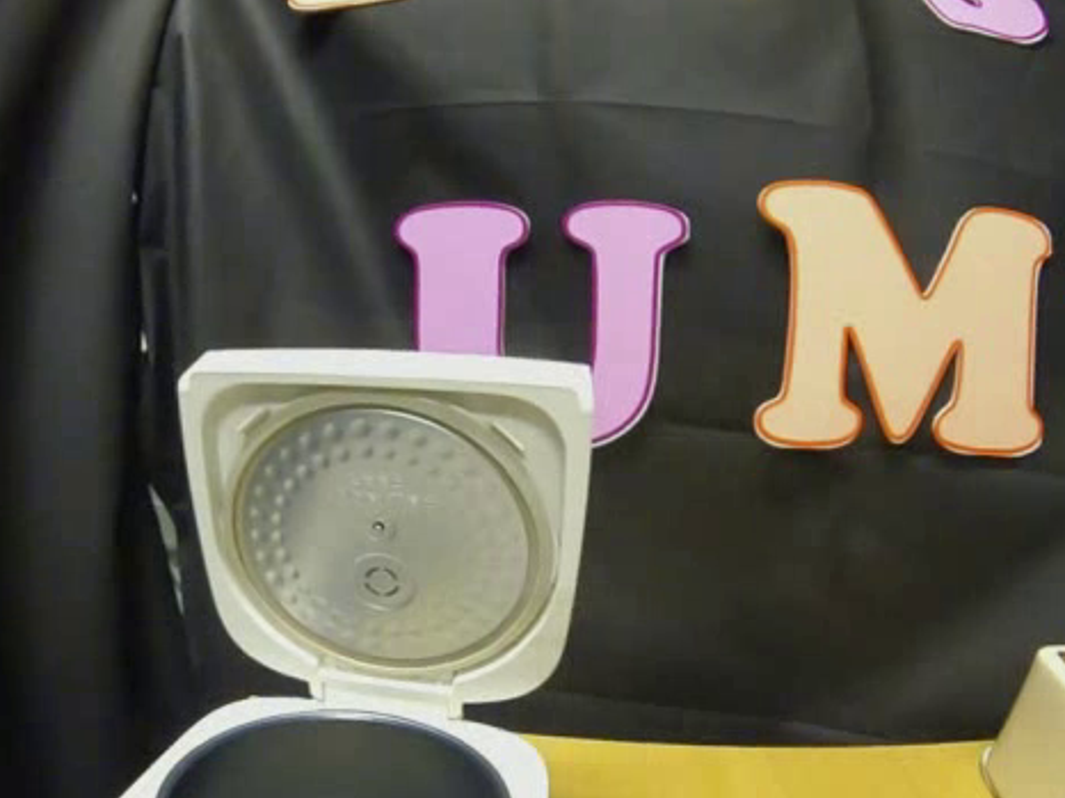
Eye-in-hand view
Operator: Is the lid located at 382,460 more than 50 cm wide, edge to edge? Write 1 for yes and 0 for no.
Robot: 0
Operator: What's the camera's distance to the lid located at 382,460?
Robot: approx. 38.5 cm
